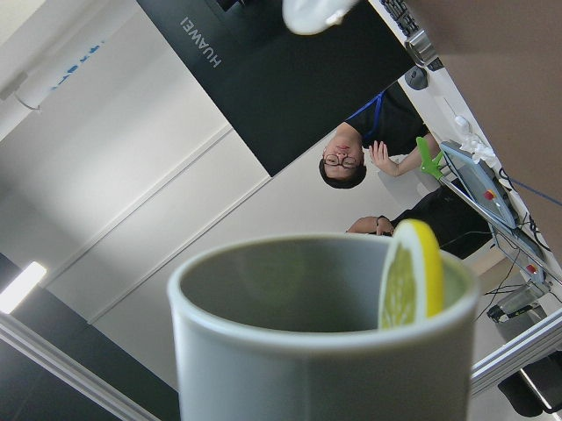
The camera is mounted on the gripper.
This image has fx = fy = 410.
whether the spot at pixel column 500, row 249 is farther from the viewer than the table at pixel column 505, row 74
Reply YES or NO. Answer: YES
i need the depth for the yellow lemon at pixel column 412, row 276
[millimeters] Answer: 134 millimeters
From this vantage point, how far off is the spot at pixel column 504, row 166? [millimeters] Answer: 755 millimeters
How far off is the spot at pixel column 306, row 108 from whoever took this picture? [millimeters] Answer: 713 millimeters
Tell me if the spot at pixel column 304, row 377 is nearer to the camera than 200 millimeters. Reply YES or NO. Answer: YES
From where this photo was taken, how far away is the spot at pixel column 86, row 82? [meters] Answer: 2.50 meters
